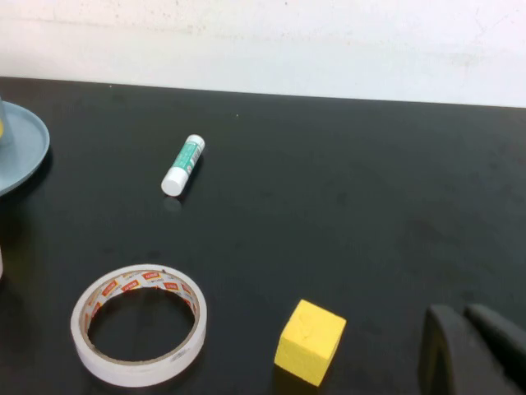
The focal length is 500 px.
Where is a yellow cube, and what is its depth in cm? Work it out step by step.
Position in the image: (309, 341)
Edges: (293, 374), (324, 309)
Span in pixels = sqrt((324 - 293)**2 + (374 - 309)**2) = 72 px
Physical span ~ 5.0 cm
Depth = focal length * physical span / span in pixels = 500 * 5.0 / 72 = 34.7 cm
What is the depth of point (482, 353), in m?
0.089
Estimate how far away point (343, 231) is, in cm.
47.3
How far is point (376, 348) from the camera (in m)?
0.379
